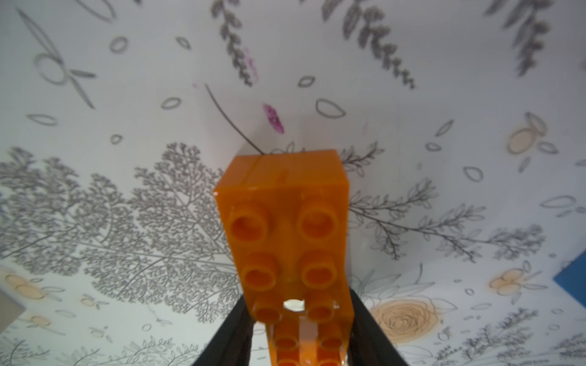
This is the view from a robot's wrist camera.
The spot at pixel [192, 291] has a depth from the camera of 4 in.
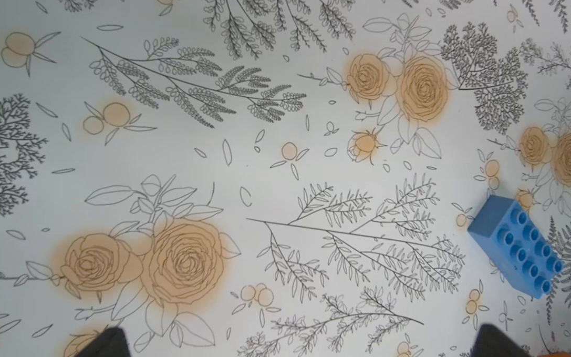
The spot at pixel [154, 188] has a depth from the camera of 7 in.
